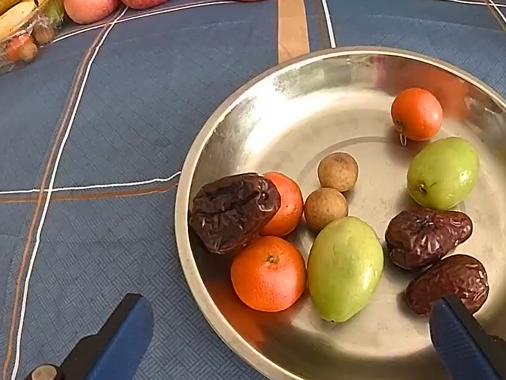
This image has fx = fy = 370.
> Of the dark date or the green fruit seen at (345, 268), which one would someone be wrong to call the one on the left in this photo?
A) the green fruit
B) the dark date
A
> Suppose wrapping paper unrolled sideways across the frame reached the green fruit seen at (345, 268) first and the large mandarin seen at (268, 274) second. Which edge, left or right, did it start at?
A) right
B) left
A
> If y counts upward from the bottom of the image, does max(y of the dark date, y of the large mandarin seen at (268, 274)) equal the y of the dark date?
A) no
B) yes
B
